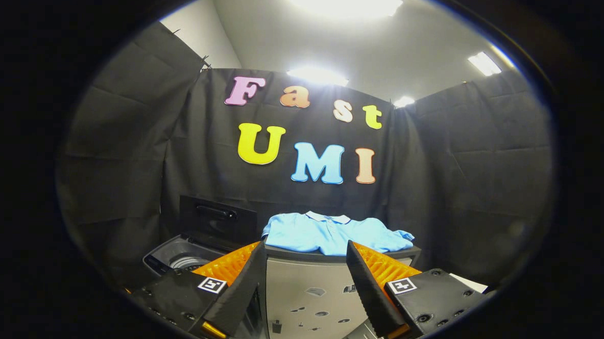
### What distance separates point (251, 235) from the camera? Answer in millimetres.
Around 544 mm.

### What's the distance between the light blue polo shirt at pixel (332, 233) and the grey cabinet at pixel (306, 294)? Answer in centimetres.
Just about 19.1 cm.

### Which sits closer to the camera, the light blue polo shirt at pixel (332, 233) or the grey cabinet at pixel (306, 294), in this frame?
The grey cabinet, I think.

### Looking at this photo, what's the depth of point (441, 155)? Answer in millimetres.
About 828 mm.

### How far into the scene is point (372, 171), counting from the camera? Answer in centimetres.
It's 118.4 cm away.

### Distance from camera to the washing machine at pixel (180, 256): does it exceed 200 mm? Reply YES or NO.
YES.

